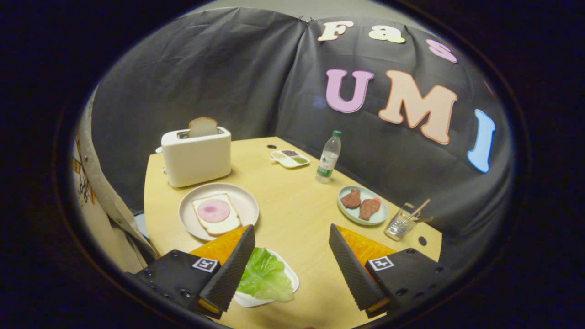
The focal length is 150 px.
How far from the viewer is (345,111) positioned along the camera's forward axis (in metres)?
0.70

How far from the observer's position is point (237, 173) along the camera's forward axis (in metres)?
0.53

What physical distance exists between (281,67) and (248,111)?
43.1cm

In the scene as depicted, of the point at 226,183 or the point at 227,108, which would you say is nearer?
the point at 226,183

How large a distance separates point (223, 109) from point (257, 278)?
3.259ft

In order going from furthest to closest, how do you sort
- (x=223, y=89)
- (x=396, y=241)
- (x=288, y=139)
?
(x=288, y=139)
(x=223, y=89)
(x=396, y=241)

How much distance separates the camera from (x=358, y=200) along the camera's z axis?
490 millimetres

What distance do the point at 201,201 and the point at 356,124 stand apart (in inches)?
29.33

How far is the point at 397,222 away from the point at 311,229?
0.884ft

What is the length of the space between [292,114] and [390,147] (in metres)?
0.68

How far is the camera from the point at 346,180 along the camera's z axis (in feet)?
2.16

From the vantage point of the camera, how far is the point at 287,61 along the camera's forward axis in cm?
77.5

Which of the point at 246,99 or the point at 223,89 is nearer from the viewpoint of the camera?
the point at 223,89

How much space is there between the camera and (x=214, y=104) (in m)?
0.75

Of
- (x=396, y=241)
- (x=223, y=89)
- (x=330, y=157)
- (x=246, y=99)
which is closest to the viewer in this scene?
(x=396, y=241)

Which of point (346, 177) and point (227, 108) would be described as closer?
point (346, 177)

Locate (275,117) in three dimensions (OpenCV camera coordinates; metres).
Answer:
(-0.149, -0.442, 1.016)

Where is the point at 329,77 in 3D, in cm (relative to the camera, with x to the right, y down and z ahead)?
(19.2, -61.4, 68.8)

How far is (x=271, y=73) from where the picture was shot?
0.81m

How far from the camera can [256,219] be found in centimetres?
32.4

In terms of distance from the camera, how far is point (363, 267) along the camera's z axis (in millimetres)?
65

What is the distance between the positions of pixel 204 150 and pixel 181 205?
0.19 meters

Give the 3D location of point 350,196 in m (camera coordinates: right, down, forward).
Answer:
(0.193, 0.108, 0.506)
